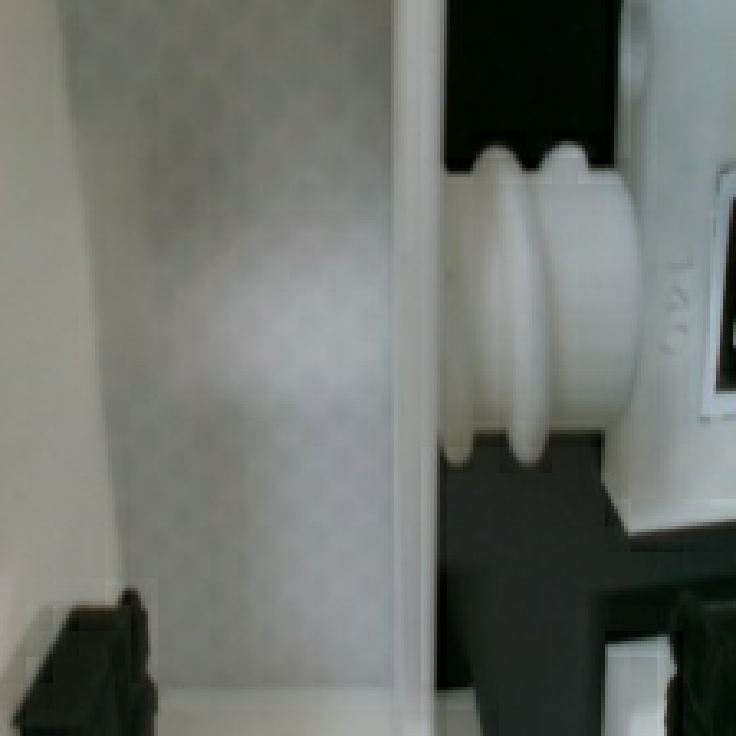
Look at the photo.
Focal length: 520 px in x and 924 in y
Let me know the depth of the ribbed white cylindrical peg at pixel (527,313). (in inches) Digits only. 2.4
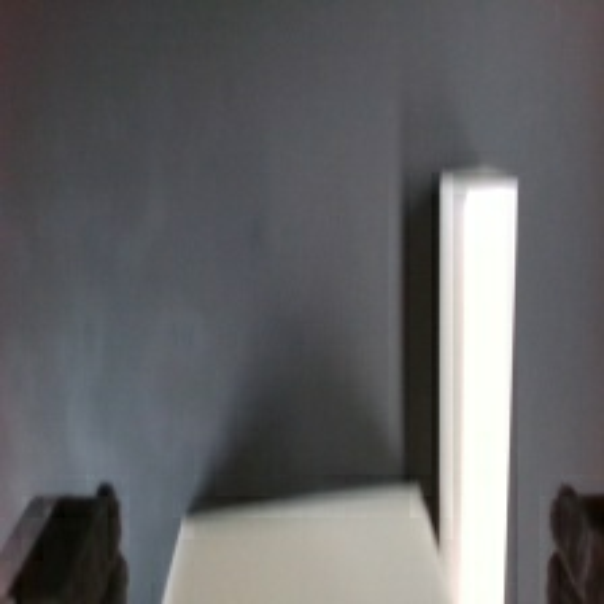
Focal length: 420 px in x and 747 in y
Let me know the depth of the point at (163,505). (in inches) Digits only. 10.9
